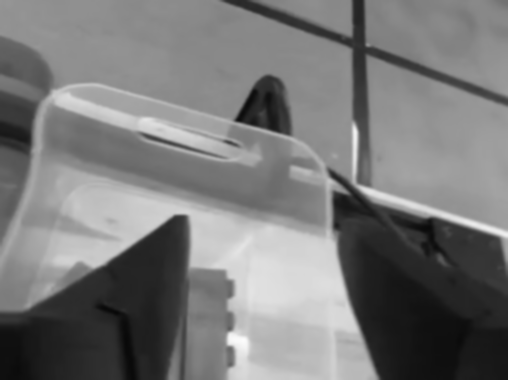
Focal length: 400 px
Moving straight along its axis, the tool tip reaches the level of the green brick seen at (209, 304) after 0.065m.
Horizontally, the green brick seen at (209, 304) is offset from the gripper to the left.
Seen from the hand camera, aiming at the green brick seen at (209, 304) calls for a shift down.
